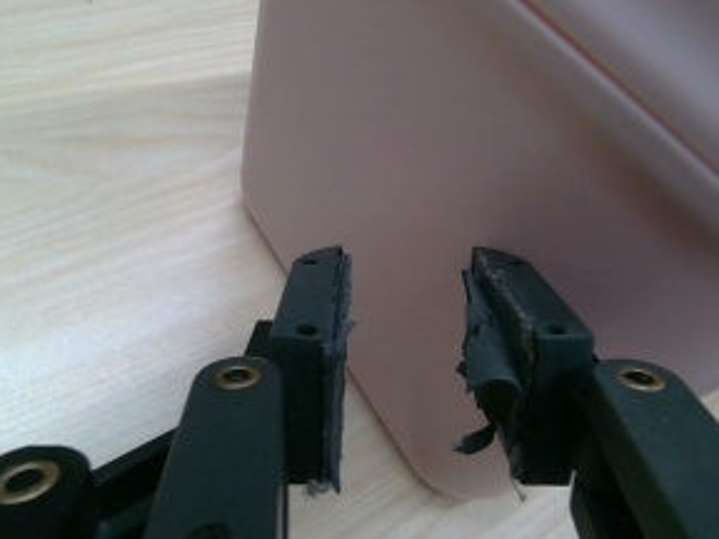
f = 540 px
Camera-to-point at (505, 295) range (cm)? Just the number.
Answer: 8.5
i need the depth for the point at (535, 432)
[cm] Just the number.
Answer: 7.7
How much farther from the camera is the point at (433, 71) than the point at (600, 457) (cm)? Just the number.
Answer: 4.4
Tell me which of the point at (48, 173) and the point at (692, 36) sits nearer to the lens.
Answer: point at (692, 36)
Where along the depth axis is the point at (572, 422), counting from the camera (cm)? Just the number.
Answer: 7.6
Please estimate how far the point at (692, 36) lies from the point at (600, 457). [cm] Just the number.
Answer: 6.2
